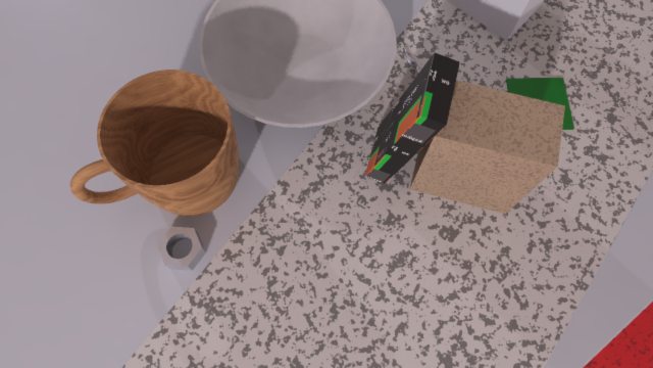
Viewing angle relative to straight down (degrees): 21
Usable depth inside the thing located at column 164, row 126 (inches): 4
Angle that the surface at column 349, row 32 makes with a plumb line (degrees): 52
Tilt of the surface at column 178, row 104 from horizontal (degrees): 85
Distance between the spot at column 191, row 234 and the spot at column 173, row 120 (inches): 4
